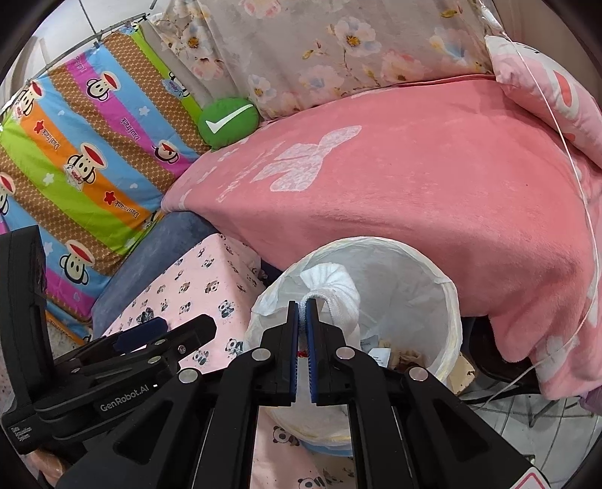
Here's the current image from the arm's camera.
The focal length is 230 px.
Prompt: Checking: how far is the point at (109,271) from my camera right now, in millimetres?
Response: 862 mm

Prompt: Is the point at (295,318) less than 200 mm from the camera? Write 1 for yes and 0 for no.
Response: 1

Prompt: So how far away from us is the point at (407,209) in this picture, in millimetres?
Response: 269 mm

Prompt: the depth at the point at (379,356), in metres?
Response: 0.340 m

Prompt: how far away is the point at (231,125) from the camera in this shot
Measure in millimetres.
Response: 1081 mm

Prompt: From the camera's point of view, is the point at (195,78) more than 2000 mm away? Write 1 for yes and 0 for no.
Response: 0

